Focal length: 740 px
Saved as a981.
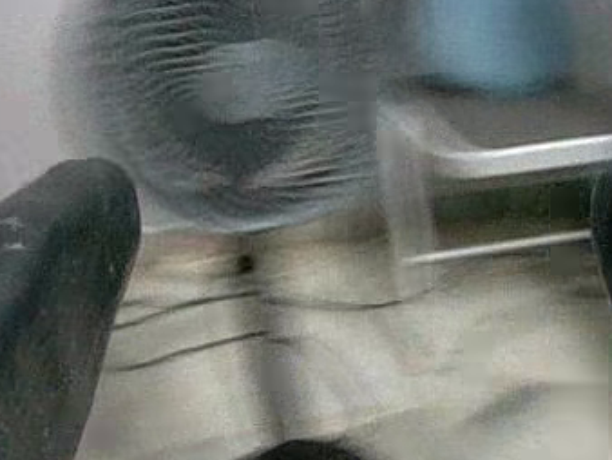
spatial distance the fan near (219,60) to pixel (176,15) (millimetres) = 47
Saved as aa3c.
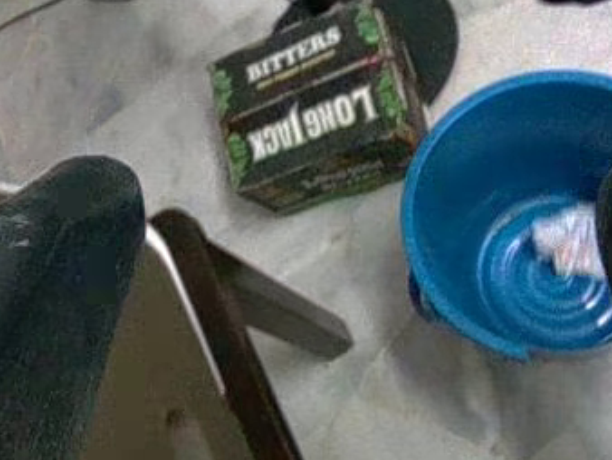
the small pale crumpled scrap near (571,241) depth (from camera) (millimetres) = 822
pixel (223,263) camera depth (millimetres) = 604
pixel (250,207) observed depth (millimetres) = 992
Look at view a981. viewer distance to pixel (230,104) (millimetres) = 564
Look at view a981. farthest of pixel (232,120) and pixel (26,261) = pixel (232,120)
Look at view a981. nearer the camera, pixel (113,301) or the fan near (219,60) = pixel (113,301)
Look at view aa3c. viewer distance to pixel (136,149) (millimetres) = 1070
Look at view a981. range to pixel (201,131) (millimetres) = 569
